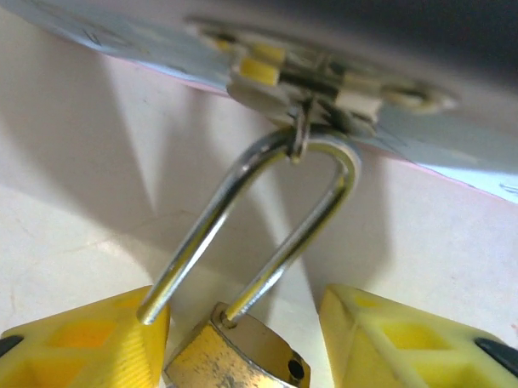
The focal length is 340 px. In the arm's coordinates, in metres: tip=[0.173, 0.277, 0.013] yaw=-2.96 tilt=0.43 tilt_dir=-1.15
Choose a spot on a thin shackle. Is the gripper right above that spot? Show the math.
Thin shackle: at (169, 282)
Spot straight below the gripper: (249, 303)
Error right in the image ≈ -0.019 m
Error up in the image ≈ 0.010 m
Image right, in the arm's axes = (cos(yaw), sin(yaw)) = (cos(-2.96), sin(-2.96)) = (-0.984, -0.181)
Image up, in the arm's axes = (-sin(yaw), cos(yaw)) = (0.181, -0.984)
Move = error right × image right + error up × image up = -0.019 × (-0.984, -0.181) + 0.010 × (0.181, -0.984) = (0.021, -0.006) m
Target = tip + move = (0.173, 0.277) + (0.021, -0.006) = (0.194, 0.271) m
Distance to move = √(0.021² + (-0.006)²) = 0.022 m
Lined up (within 0.02 m)? 0.022 ≥ 0.02, so no
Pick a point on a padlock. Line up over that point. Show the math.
Padlock: at (231, 350)
Spot straight below the gripper: (249, 303)
Error right in the image ≈ -0.003 m
Error up in the image ≈ -0.007 m
Image right, in the arm's axes = (cos(yaw), sin(yaw)) = (cos(-2.96), sin(-2.96)) = (-0.984, -0.181)
Image up, in the arm's axes = (-sin(yaw), cos(yaw)) = (0.181, -0.984)
Move = error right × image right + error up × image up = -0.003 × (-0.984, -0.181) + (-0.007) × (0.181, -0.984) = (0.002, 0.007) m
Target = tip + move = (0.173, 0.277) + (0.002, 0.007) = (0.175, 0.284) m
Distance to move = √(0.002² + 0.007²) = 0.007 m
Lined up to begin with (within 0.02 m)? 0.007 < 0.02, so yes
